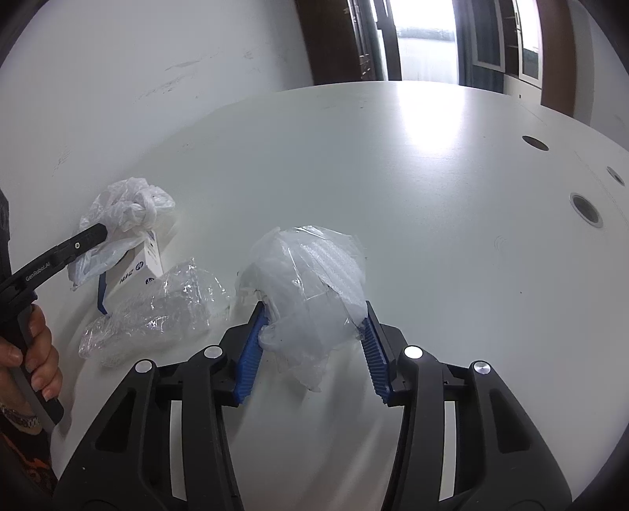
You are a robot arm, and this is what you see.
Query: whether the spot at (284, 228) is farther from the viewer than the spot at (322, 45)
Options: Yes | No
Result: No
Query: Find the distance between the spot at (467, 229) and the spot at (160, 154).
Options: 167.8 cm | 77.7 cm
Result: 77.7 cm
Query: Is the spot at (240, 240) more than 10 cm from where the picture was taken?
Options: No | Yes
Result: Yes
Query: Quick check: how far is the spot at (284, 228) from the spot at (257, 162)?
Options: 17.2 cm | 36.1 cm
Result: 17.2 cm
